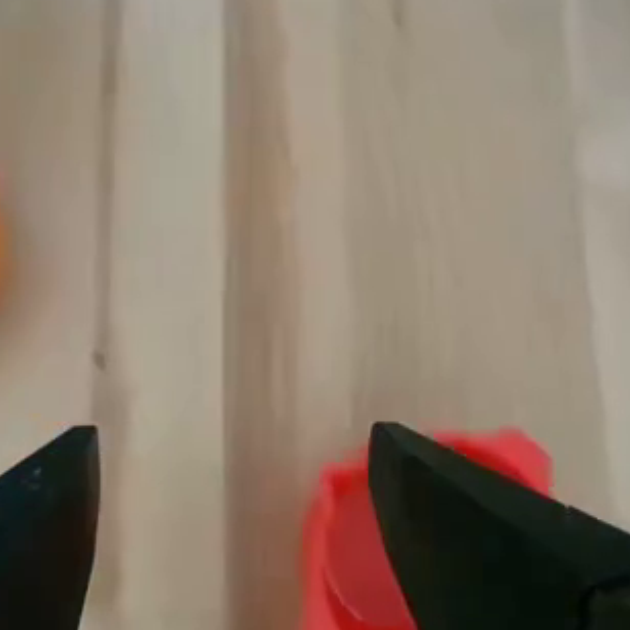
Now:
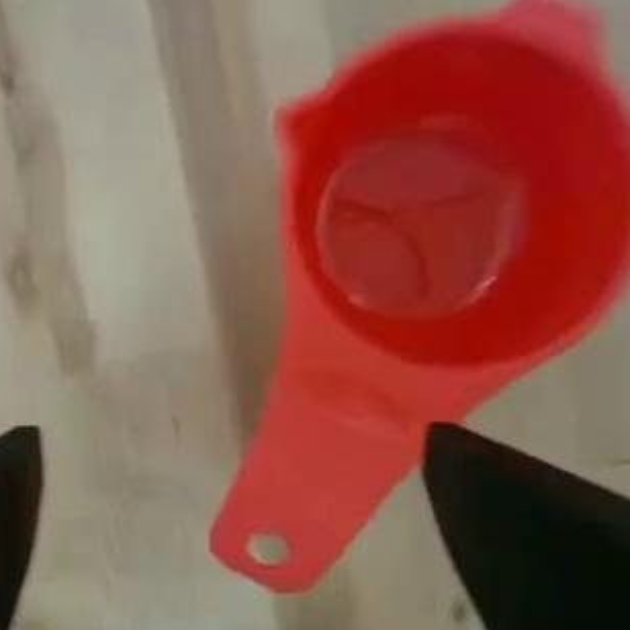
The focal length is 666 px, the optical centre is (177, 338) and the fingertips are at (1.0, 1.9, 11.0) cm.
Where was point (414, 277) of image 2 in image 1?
[396, 599]
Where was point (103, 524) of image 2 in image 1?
out of view
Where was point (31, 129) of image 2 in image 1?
[112, 393]
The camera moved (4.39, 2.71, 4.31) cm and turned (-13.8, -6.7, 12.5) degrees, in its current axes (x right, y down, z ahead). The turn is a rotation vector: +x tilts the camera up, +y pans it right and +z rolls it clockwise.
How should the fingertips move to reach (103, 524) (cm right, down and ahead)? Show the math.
Same point in image 1: out of view, so can't triangulate
Depth by eye ~ 19.6 cm
Right of the camera = (x - centre x) * depth / focal length = (103 - 177) * 19.6 / 666 = -2.2 cm
Down from the camera = (y - centre y) * depth / focal length = (524 - 338) * 19.6 / 666 = 5.5 cm
From the fingertips = (right, down, depth) - fingertips = (-2.2, 5.5, 19.6) - (1.0, 1.9, 11.0) = (-3.2, 3.6, 8.6) cm
Would the fingertips close on that exact spot? no
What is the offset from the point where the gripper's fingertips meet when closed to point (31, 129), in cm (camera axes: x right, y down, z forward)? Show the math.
Same point in image 1: (112, 393)
Lens distortion: small
Without the rotation = (112, 393) rotated by (13.8, 6.7, -12.5) degrees = (186, 237)
Disparity in x = 186 - 31 = 155 px
Pixels from centre = 186 - 177 = 9 px
Depth = (focal length * move right - pixels from centre * move ahead) / disparity = (666 * 4.39 - 9 * 4.31) / 155 = (2923.74 - 38.79) / 155 = 2884.95 / 155 = 18.6 cm
Right of the camera = (x - centre x) * depth / focal length = (31 - 177) * 18.6 / 666 = -4.1 cm
Down from the camera = (y - centre y) * depth / focal length = (129 - 338) * 18.6 / 666 = -5.8 cm
From the fingertips = (right, down, depth) - fingertips = (-4.1, -5.8, 18.6) - (1.0, 1.9, 11.0) = (-5.1, -7.7, 7.6) cm
Would the fingertips close on that exact spot? no
